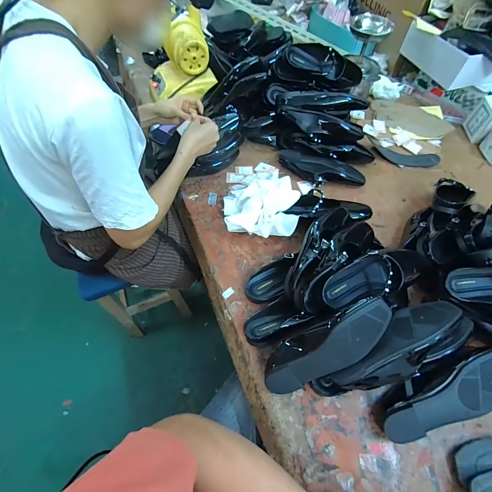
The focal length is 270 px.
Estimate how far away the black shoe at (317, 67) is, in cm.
78.4
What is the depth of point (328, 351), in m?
0.417
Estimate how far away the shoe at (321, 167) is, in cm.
74.9
